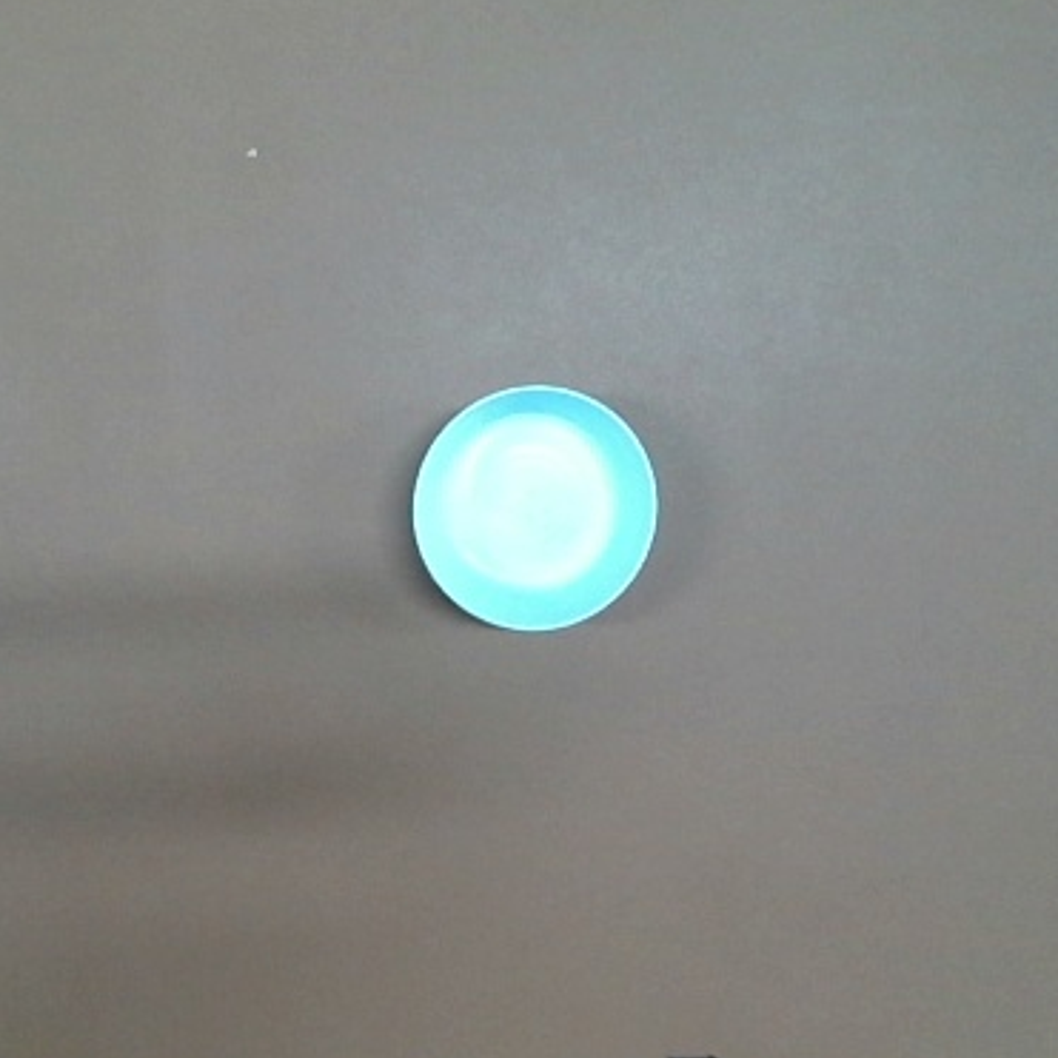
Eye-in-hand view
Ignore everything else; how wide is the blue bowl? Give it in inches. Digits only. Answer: 4.9
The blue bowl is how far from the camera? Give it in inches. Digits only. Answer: 22.8
